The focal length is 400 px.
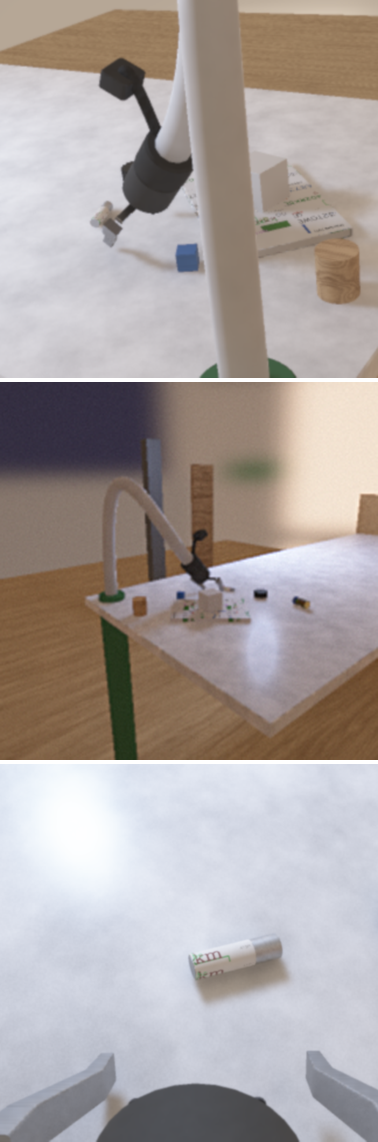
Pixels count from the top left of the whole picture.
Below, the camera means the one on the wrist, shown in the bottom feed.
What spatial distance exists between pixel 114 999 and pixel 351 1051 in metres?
0.13

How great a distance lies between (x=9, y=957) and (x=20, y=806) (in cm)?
10.9

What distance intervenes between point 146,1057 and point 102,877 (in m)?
0.11

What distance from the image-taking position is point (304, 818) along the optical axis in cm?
27.6

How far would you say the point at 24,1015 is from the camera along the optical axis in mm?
203

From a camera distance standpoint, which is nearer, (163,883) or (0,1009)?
(0,1009)

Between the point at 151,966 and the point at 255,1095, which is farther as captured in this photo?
the point at 151,966

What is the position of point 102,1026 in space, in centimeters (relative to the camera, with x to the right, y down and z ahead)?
(-4.3, 3.6, 20.2)

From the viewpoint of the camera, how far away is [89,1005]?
0.679ft

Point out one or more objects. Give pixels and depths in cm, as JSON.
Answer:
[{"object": "battery", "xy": [234, 956], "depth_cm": 20.8}]

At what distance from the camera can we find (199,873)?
0.818 feet

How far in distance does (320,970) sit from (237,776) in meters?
0.16

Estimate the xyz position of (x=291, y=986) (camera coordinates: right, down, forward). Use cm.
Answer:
(5.7, 1.9, 21.6)

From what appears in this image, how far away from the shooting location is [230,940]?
228 millimetres

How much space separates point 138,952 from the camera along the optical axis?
0.728 feet

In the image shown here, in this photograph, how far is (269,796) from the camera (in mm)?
284

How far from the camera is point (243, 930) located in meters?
0.23
